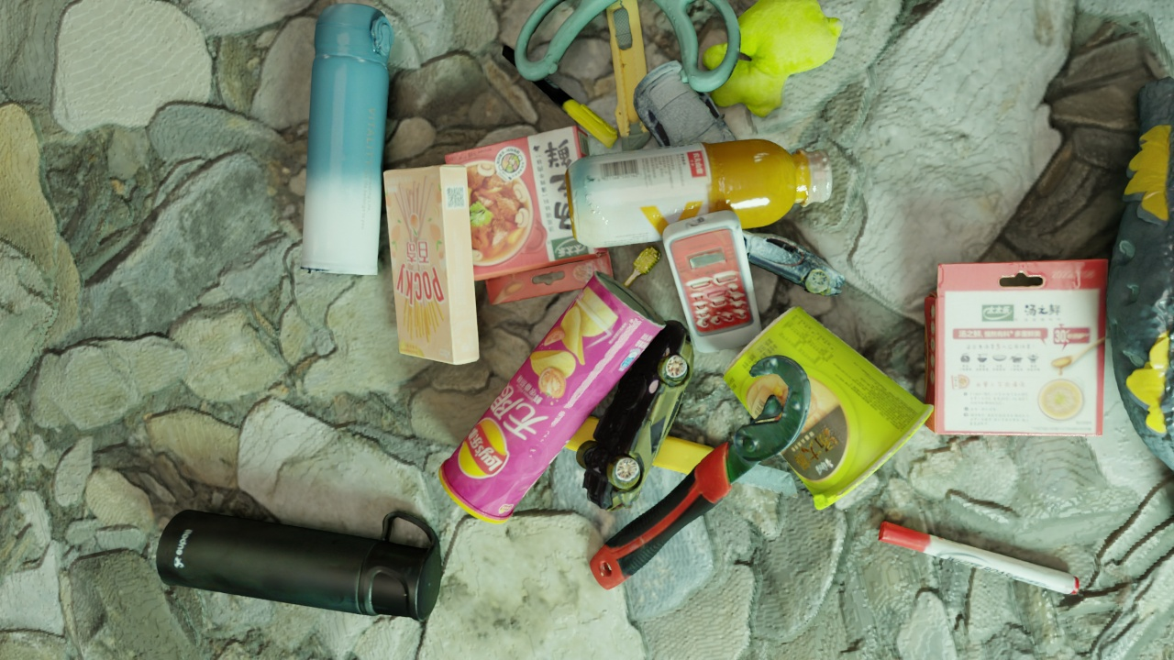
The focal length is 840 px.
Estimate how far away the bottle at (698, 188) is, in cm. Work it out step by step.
Edges: (568, 204), (831, 173)
True size across the view ≈ 19.4 cm
Apparent size = √((831 − 568)² + (204 − 173)²) = 265 px
Distance = focal length × true size ÷ apparent size = 840 × 19.4 ÷ 265 = 61.5 cm
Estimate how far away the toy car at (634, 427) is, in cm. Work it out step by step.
Edges: (681, 323), (592, 502)
True size across the view ≈ 15.7 cm
Apparent size = √((681 − 592)² + (502 − 323)²) = 200 px
Distance = focal length × true size ÷ apparent size = 840 × 15.7 ÷ 200 = 65.9 cm
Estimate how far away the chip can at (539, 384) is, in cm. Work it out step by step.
Edges: (633, 295), (461, 507)
True size across the view ≈ 21.6 cm
Apparent size = √((633 − 461)² + (507 − 295)²) = 273 px
Distance = focal length × true size ÷ apparent size = 840 × 21.6 ÷ 273 = 66.5 cm
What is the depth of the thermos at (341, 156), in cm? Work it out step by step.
Edges: (354, 3), (337, 274)
True size across the view ≈ 22.8 cm
Apparent size = √((354 − 337)² + (274 − 3)²) = 272 px
Distance = focal length × true size ÷ apparent size = 840 × 22.8 ÷ 272 = 70.4 cm
